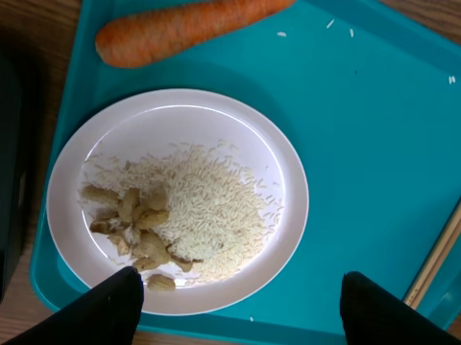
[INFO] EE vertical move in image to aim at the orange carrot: up
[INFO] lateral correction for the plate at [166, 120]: left
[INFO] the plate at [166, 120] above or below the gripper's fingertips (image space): above
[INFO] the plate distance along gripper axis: 13.9 centimetres
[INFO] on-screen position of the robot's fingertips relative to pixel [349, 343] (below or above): above
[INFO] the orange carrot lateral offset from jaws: 5.6 centimetres left
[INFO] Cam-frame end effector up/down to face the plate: up
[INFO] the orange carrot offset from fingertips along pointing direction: 11.8 centimetres
